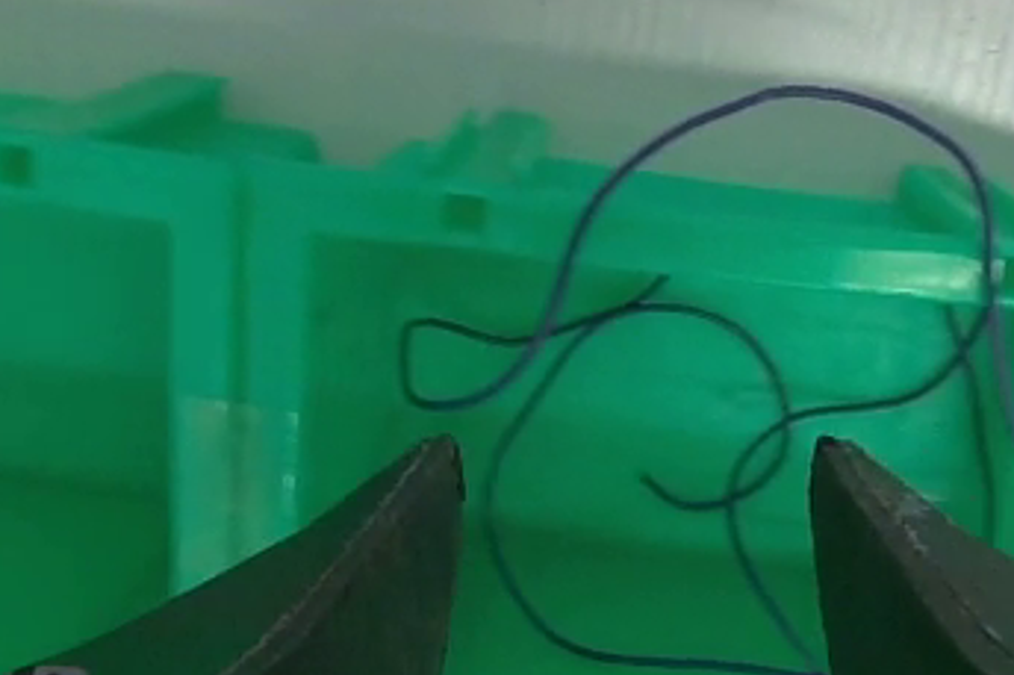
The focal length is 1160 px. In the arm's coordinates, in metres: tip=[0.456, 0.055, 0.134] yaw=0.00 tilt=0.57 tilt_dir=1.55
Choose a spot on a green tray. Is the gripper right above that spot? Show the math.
Green tray: at (51, 137)
Going straight down, the gripper lands at: (635, 244)
Gap right in the picture ~ -0.091 m
Gap up in the picture ~ 0.036 m
Picture right, in the arm's axes = (cos(yaw), sin(yaw)) = (cos(0.00), sin(0.00)) = (1.000, 0.000)
Picture up, in the arm's axes = (-sin(yaw), cos(yaw)) = (0.000, 1.000)
Move = gap right * picture right + gap up * picture up = -0.091 * (1.000, 0.000) + 0.036 * (0.000, 1.000) = (-0.091, 0.036) m
Target = tip + move = (0.456, 0.055) + (-0.091, 0.036) = (0.365, 0.091) m
Length of the move = sqrt((-0.091)**2 + 0.036**2) = 0.098 m
Lined up (within 0.02 m)? 0.098 >= 0.02, so no
